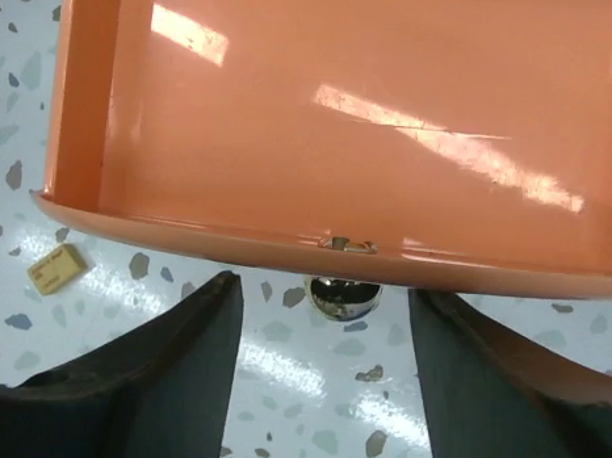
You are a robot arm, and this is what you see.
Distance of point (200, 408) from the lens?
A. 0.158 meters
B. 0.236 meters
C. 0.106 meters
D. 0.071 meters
C
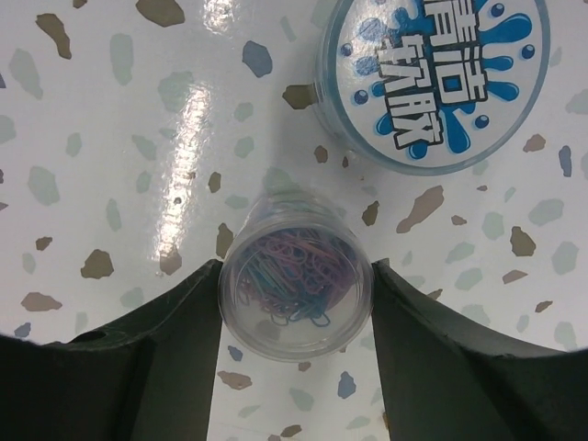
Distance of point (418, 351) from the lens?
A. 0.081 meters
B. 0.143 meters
A
